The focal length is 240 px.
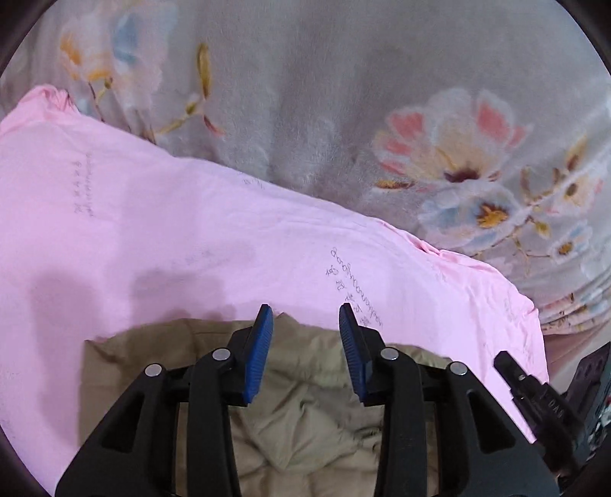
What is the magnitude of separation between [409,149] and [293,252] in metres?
0.187

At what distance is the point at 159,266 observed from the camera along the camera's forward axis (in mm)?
198

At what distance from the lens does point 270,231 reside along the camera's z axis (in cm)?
26.5

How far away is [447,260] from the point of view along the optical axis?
39.9cm

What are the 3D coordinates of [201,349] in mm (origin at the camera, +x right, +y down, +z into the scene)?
(-84, 82, 164)

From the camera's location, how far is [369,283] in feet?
0.909

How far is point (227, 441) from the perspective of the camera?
1.69 inches

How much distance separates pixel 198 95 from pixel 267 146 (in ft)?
0.368

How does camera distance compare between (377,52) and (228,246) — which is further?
(228,246)

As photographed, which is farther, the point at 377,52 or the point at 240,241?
the point at 240,241

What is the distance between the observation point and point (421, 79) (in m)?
0.168

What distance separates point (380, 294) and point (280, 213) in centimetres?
15.9

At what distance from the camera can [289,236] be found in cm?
26.9

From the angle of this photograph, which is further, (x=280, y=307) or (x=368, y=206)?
(x=368, y=206)

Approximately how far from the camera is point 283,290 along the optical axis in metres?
0.235

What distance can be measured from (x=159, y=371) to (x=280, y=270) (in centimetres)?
18.5

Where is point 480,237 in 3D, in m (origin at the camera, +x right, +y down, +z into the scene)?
(0.339, -0.019, 0.363)
